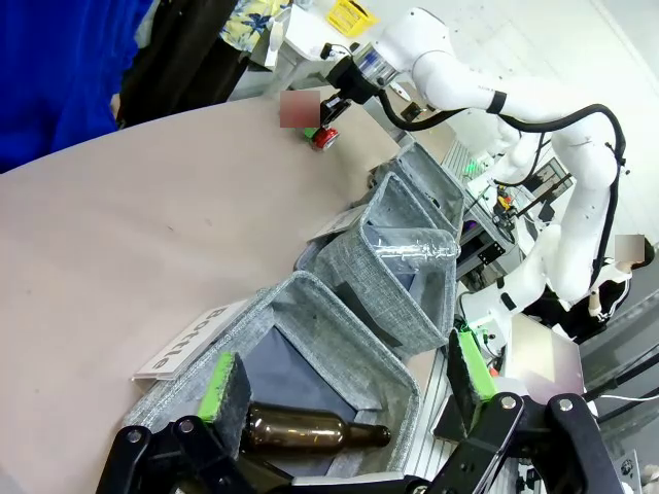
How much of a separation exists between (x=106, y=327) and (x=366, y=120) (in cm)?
94.7

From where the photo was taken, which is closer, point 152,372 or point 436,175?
point 152,372

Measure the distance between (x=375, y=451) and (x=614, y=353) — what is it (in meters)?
3.822

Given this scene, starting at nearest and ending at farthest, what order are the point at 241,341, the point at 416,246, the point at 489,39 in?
the point at 241,341 < the point at 416,246 < the point at 489,39

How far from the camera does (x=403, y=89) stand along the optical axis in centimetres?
248.8

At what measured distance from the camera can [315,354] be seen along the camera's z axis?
45.2cm

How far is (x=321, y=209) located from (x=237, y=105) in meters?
0.264

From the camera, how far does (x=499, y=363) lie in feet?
3.298

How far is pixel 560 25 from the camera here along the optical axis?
233.2 cm

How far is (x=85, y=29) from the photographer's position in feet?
0.957

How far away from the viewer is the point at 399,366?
43.6cm

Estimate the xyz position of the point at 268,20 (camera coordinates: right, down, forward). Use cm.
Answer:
(-14.6, -55.1, 76.0)

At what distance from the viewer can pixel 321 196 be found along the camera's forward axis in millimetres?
680

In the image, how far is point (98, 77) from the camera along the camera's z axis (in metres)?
0.368

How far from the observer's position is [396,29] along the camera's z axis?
0.587m

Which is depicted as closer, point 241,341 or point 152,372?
point 152,372

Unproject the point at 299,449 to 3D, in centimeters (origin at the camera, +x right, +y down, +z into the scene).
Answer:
(-3.0, 19.1, 32.8)

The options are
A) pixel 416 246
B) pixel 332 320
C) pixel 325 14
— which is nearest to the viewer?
pixel 332 320

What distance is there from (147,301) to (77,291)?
0.076 meters

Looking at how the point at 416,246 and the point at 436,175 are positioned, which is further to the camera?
the point at 436,175

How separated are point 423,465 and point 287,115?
0.761 meters

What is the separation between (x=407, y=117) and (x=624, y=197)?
95.53 inches

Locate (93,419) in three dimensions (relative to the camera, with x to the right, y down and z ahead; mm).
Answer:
(-203, 144, 254)
